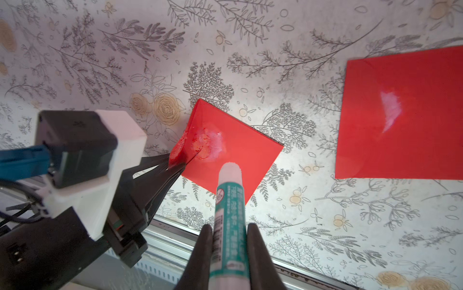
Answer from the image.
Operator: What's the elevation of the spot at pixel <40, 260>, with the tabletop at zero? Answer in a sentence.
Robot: It's 12.3 cm up.
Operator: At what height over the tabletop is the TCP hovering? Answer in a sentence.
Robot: The tips are 9.9 cm up.
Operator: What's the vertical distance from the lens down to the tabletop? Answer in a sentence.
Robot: It's 16.9 cm up.
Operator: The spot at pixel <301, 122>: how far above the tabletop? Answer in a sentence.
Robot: It's 0.0 cm up.
